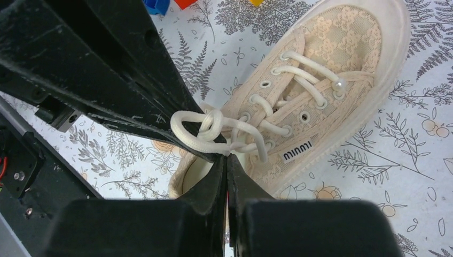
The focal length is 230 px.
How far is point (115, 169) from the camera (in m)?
0.292
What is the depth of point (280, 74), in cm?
17.5
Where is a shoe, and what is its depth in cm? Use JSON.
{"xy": [312, 93], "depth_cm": 16.1}
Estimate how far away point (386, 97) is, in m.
0.187
